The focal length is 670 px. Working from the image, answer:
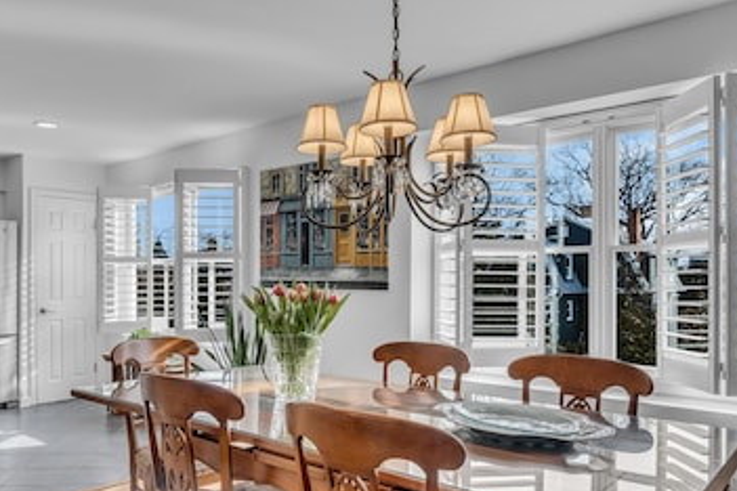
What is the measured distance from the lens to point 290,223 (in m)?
4.70

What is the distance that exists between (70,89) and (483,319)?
2.83 meters

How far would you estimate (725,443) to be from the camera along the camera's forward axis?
6.33 feet

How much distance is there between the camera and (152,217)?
586 centimetres

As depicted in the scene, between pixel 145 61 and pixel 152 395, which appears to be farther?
pixel 145 61

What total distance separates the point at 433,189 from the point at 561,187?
71.4 inches

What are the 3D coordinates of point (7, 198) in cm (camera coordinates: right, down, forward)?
(-346, -45, 611)

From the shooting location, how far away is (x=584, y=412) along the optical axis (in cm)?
235

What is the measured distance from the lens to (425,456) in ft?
4.39

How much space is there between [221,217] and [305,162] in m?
0.86

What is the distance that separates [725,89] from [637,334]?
1.29 m

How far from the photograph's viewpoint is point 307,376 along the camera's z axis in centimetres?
232

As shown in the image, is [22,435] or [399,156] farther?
[22,435]

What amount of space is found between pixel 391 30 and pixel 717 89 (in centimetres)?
137

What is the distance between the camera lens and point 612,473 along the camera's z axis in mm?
1629

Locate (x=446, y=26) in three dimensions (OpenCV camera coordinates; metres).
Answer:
(0.34, -1.00, 3.17)

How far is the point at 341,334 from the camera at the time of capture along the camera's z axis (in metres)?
4.42

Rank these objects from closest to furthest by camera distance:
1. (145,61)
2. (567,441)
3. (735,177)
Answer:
(567,441)
(735,177)
(145,61)

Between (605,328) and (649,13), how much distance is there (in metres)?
1.54

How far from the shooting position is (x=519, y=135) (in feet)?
12.3

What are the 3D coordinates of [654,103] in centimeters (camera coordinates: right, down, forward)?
(138, -69, 349)

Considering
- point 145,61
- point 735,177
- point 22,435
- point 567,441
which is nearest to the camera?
point 567,441
